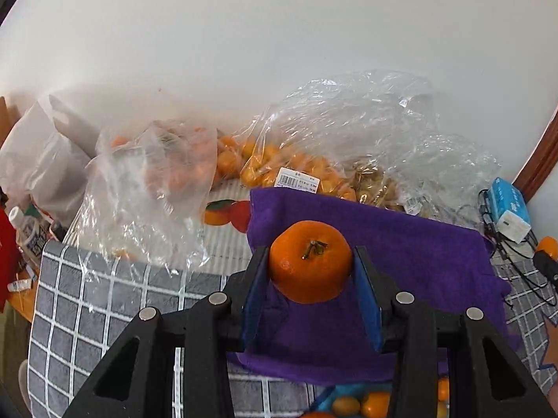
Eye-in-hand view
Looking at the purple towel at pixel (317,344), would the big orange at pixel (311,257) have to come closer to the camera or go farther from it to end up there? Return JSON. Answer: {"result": "farther"}
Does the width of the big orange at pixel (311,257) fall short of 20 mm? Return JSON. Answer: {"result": false}
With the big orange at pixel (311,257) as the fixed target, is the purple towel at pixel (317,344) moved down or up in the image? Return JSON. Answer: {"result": "up"}
